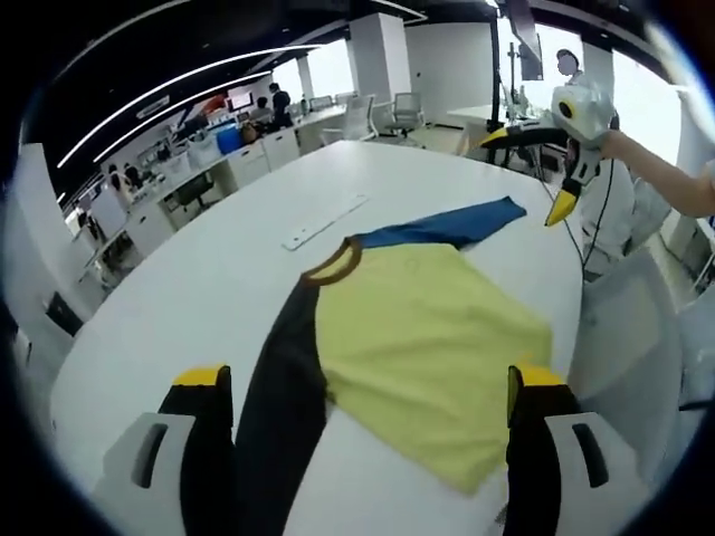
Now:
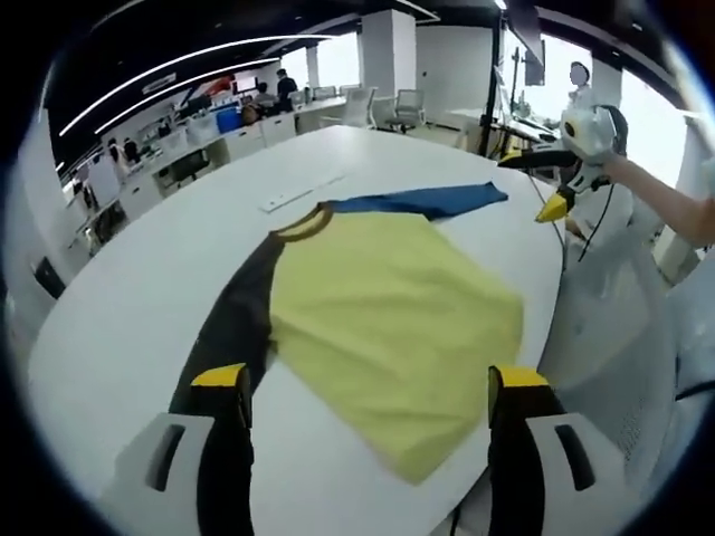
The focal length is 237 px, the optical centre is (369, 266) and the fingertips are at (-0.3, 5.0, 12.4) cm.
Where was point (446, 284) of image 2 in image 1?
[483, 321]
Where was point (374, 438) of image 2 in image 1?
[436, 467]
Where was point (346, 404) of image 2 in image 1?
[407, 443]
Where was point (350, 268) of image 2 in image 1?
[391, 312]
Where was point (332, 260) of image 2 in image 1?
[371, 304]
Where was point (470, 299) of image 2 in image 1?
[506, 334]
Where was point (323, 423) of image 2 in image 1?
[387, 461]
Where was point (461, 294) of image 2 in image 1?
[498, 329]
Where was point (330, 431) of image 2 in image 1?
[393, 467]
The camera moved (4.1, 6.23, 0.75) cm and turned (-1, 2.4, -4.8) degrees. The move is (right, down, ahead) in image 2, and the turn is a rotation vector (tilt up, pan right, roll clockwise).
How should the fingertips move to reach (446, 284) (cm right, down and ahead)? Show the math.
Same point in image 1: (483, 321)
Lens distortion: too large to triangulate
Depth by eye: about 31.4 cm
Right of the camera: about 10.6 cm
Down from the camera: about 2.4 cm
Offset = (right, down, depth) - fingertips = (10.6, 2.4, 31.4) - (-0.3, 5.0, 12.4) = (10.9, -2.6, 19.0) cm
Is that point where the fingertips would close? no
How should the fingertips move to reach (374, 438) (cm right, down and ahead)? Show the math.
Same point in image 1: (436, 467)
Lens distortion: too large to triangulate
Depth by eye: about 18.4 cm
Right of the camera: about 0.5 cm
Down from the camera: about 16.5 cm
Offset = (right, down, depth) - fingertips = (0.5, 16.5, 18.4) - (-0.3, 5.0, 12.4) = (0.8, 11.5, 6.0) cm
Is that point where the fingertips would close? no
